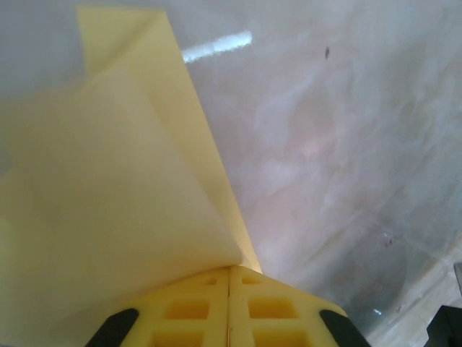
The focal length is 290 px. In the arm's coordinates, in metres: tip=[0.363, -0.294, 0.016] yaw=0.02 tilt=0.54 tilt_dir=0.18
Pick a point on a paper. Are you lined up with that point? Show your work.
Paper: pixel (151, 56)
Where the gripper would land: (228, 279)
Offset right in the picture ~ -0.021 m
Offset up in the picture ~ 0.067 m
Picture right, in the arm's axes = (cos(yaw), sin(yaw)) = (cos(0.02), sin(0.02)) = (1.000, 0.020)
Picture up, in the arm's axes = (-sin(yaw), cos(yaw)) = (-0.020, 1.000)
Move = offset right * picture right + offset up * picture up = -0.021 * (1.000, 0.020) + 0.067 * (-0.020, 1.000) = (-0.022, 0.067) m
New position = tip + move = (0.363, -0.294) + (-0.022, 0.067) = (0.341, -0.227) m
Distance to move = sqrt((-0.022)**2 + 0.067**2) = 0.071 m
Lined up (within 0.02 m)? 0.071 >= 0.02, so no
